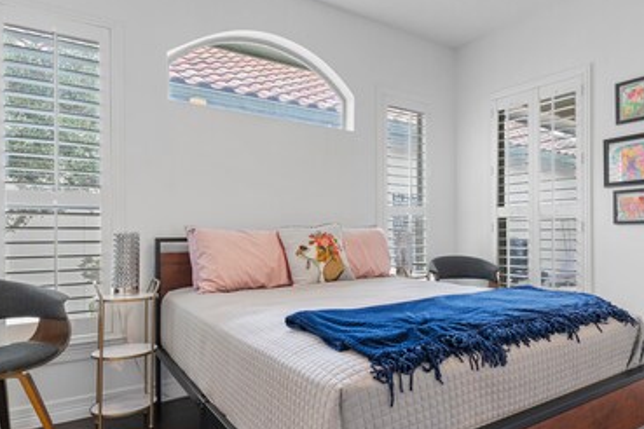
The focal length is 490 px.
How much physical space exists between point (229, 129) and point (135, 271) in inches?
45.1

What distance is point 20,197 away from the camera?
2954 millimetres

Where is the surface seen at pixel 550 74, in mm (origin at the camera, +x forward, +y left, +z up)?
(3805, -1883, 1155)

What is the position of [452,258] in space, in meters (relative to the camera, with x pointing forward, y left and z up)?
(4.09, -1.14, -0.38)

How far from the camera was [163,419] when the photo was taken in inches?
118

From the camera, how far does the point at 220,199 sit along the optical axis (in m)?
3.54

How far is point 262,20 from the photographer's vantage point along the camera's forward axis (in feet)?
12.3

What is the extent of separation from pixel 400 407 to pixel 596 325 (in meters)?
1.09

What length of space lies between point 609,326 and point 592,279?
1.76 m

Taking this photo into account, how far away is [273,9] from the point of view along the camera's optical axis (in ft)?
12.4

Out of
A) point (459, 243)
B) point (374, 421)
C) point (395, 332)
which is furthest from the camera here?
point (459, 243)

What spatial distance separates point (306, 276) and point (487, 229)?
2.00 m

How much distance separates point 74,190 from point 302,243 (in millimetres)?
1368

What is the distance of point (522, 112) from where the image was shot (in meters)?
4.08

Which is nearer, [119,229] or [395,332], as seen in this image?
[395,332]

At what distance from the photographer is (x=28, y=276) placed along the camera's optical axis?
2.98 m

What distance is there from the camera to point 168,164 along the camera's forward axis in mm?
3373

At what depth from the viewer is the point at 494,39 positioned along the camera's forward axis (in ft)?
14.3

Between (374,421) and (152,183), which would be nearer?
(374,421)

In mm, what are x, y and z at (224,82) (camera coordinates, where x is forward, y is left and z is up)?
(3715, 681, 955)

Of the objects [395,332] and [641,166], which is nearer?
[395,332]

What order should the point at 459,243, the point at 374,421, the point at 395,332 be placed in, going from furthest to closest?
the point at 459,243 → the point at 395,332 → the point at 374,421

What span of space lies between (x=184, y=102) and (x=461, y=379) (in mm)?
2710
